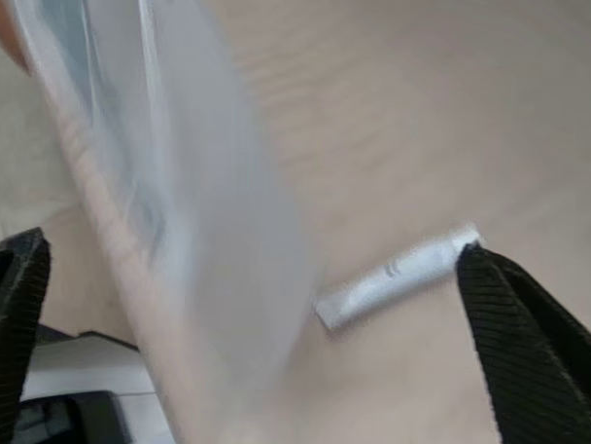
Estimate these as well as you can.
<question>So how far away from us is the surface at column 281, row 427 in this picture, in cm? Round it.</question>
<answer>24cm</answer>
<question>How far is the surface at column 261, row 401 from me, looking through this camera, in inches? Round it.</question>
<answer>10in</answer>
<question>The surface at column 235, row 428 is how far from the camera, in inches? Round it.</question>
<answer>10in</answer>
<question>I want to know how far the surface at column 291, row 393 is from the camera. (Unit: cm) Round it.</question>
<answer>25cm</answer>
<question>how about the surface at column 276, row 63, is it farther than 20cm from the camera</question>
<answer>Yes</answer>
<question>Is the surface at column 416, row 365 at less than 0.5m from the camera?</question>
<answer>Yes</answer>
